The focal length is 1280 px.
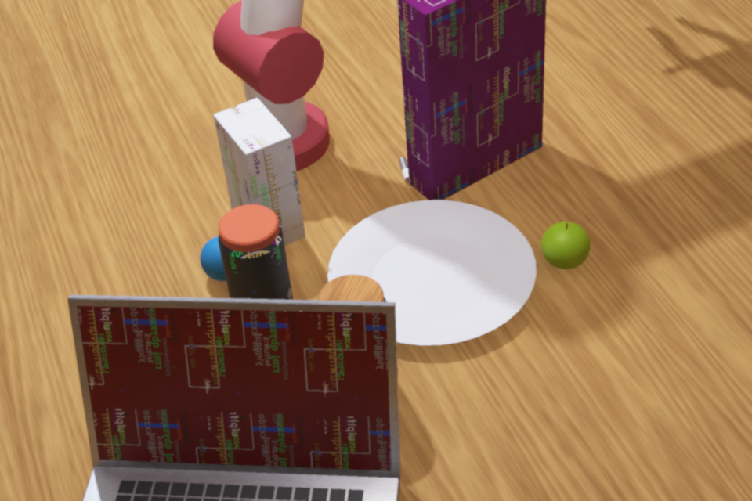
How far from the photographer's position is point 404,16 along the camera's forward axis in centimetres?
152.9

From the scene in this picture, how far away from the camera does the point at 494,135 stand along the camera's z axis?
1685 mm

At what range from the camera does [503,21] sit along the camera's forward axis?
157.3 cm

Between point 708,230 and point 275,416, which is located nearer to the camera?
point 275,416

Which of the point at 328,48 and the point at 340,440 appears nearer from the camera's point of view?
the point at 340,440

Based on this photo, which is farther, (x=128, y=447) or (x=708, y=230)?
(x=708, y=230)

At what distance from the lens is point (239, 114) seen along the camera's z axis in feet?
5.194

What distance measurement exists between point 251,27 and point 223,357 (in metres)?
0.512

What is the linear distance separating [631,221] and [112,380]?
2.278 ft

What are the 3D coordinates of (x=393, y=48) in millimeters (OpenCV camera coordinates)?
(27, -310, 1959)

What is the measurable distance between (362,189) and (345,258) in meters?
0.151

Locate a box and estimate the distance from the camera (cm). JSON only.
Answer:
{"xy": [260, 164], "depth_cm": 154.7}

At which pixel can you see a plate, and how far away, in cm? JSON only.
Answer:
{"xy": [441, 268], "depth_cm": 159.5}

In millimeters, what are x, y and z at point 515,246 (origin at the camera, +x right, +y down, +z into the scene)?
(175, -5, 1598)

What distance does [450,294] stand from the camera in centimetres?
156.0

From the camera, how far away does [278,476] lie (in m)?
1.368

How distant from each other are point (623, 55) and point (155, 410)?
93.7cm

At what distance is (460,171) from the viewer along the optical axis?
1.681 meters

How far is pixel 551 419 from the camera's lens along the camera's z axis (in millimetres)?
1414
